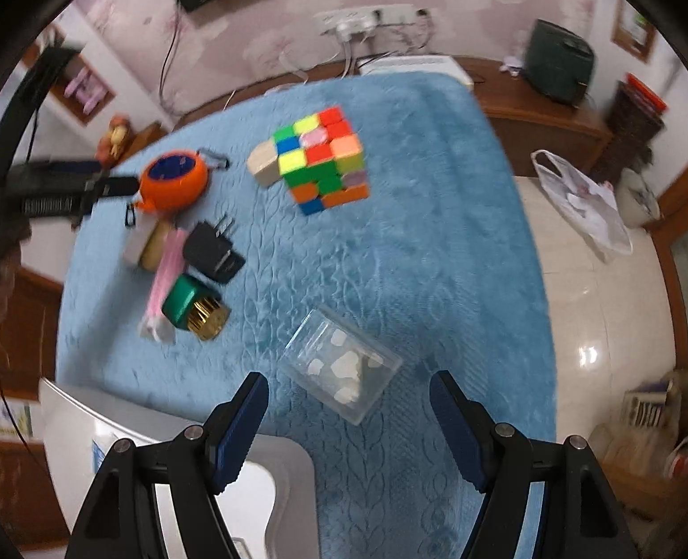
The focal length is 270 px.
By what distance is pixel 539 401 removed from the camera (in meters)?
0.131

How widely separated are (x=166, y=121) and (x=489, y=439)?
137.0 centimetres

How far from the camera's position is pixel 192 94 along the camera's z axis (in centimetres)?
84.7

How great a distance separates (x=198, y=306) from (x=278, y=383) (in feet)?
0.260

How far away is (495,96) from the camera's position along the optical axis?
61.3 cm

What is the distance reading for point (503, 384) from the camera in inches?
5.58

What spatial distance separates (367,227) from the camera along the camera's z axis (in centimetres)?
19.6

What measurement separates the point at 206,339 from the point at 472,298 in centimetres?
19.0

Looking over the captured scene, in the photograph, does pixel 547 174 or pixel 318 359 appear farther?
pixel 547 174

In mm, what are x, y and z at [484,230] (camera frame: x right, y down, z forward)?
(100, -37, 176)

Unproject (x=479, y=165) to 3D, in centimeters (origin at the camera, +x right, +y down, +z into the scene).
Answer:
(11.1, -9.8, 19.4)

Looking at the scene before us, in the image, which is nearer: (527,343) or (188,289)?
(527,343)

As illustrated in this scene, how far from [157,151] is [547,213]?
3.944 ft

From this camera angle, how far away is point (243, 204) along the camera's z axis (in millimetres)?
230

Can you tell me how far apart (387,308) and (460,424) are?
104 mm

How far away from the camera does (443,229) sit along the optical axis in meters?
0.183

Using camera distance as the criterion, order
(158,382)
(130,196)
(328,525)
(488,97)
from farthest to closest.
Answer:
1. (488,97)
2. (158,382)
3. (130,196)
4. (328,525)

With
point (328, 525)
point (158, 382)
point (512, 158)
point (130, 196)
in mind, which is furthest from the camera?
point (512, 158)

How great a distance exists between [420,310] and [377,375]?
0.161ft

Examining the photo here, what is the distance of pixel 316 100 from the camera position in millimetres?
264

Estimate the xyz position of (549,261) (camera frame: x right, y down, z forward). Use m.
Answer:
(0.736, -0.081, 0.783)

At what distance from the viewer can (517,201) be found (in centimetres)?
17.8

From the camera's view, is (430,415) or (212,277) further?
(212,277)
